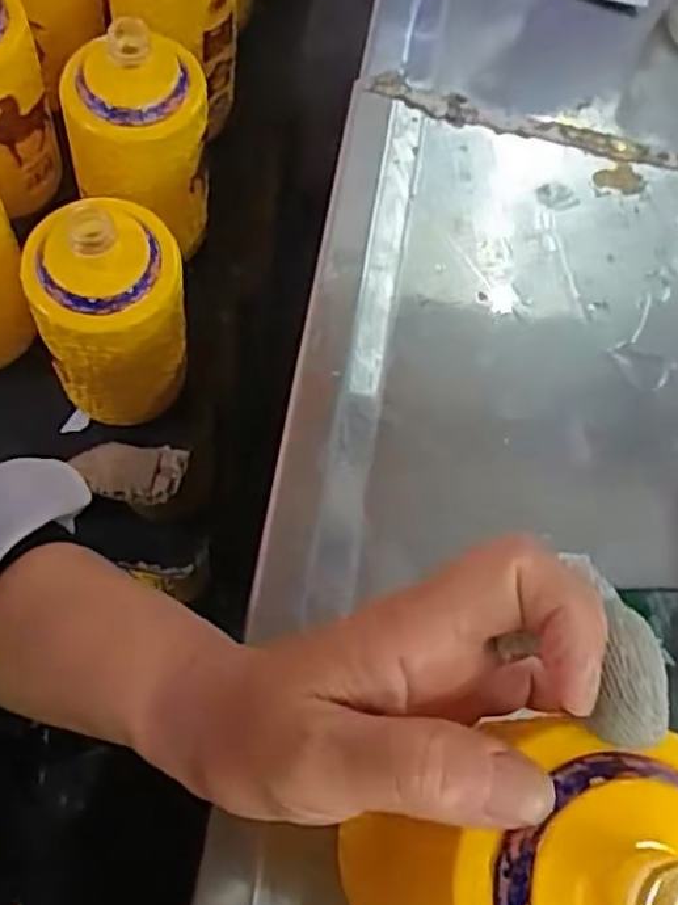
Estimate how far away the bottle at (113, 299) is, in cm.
51.3
